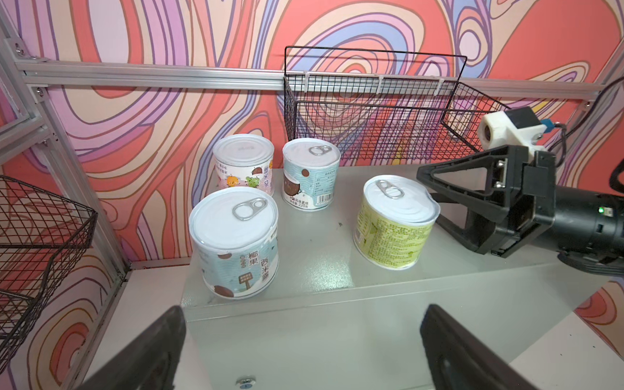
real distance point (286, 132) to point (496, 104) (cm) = 52.1
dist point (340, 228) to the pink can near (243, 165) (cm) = 13.5
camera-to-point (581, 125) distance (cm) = 64.7
